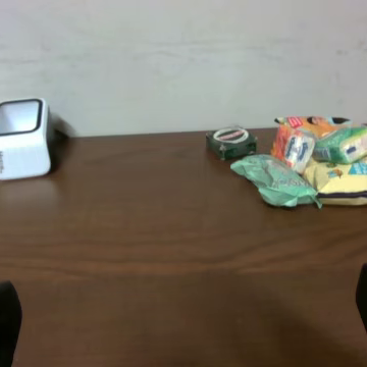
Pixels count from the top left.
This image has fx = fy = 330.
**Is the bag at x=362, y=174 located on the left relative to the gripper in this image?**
No.

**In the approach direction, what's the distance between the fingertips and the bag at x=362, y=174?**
Roughly 277 millimeters.

